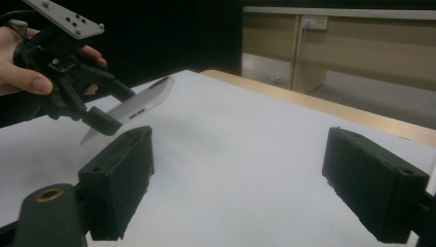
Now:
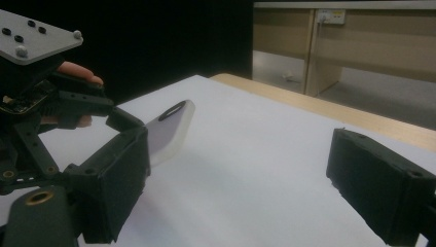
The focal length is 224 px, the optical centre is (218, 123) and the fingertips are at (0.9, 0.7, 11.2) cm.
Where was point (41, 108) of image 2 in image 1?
[70, 72]
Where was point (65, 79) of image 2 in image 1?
[83, 56]
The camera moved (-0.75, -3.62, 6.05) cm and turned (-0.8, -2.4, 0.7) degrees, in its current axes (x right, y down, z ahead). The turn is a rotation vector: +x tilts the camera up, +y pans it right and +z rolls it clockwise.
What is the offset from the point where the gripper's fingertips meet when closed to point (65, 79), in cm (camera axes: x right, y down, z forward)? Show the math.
Match in image 1: (83, 56)
Lens distortion: small
With the camera's turn undone = (83, 56) rotated by (0.8, 2.4, -0.7) degrees = (94, 56)
Disparity in x = 94 - 65 = 29 px
Pixels from centre = 94 - 218 = -124 px
Depth = (focal length * move right - pixels from centre * move ahead) / disparity = (224 * (-0.75) - (-124) * 6.05) / 29 = (-168 - (-750.2)) / 29 = 582.2 / 29 = 20.1 cm
Right of the camera ≈ -13.9 cm
Down from the camera ≈ -4.0 cm
From the fingertips = (right, down, depth) - fingertips = (-13.9, -4.0, 20.1) - (0.9, 0.7, 11.2) = (-14.8, -4.7, 8.9) cm
If I closed now, would that point be between the fingertips? no
